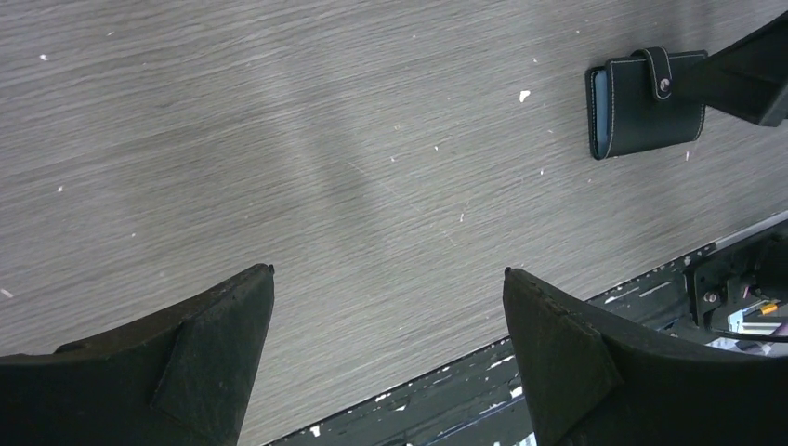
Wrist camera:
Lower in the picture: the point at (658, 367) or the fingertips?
The point at (658, 367).
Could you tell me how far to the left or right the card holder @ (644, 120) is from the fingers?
8.2 inches right.
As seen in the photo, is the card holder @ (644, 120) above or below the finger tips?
Above.
